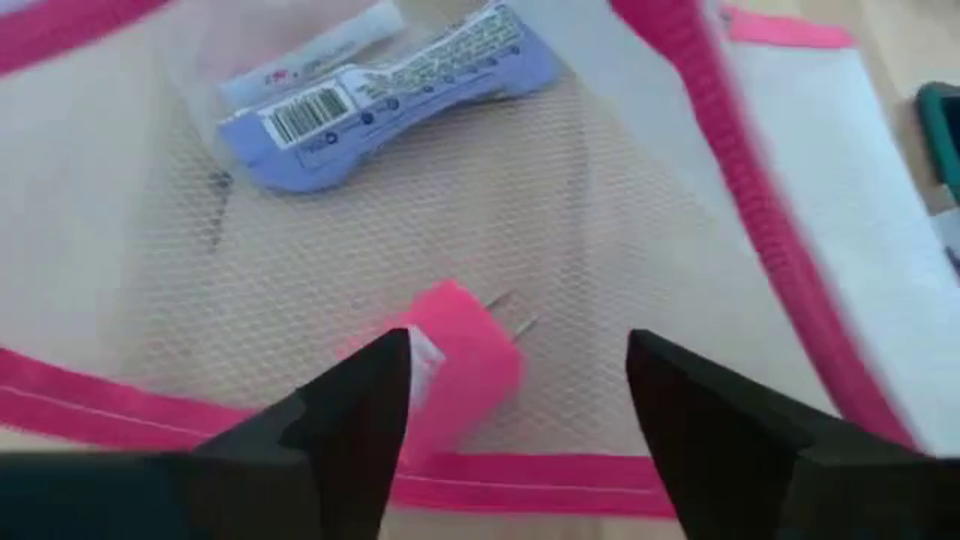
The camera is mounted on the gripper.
> Approach-axis distance from fingertips to the pink plug at 458,360, please. Use a full sentence.
For the fingertips to be even with the pink plug at 458,360, the arm must advance 3.6 centimeters.
> The blue labelled packet at 377,96 — how far ahead of the fingertips along the approach axis? Use a full sentence.
The gripper's remaining advance to be level with the blue labelled packet at 377,96 is 9.0 centimeters.
> How much left-right adjustment before the fingers are lined up with the blue labelled packet at 377,96? Use a full sentence.
The left/right gap between the gripper fingers and the blue labelled packet at 377,96 measures 4.7 centimeters left.
> In this camera frame, is the pink plug at 458,360 above or below where the gripper is pointing, i.e. should it move up or down? Use a full sentence.
In image space, the end effector points at the pink plug at 458,360 after moving down.
> How should the TCP move vertically in its camera image, up or down, to point straight at the blue labelled packet at 377,96? Use a full sentence.
In my own camera frame, to point at the blue labelled packet at 377,96 I have to go up.
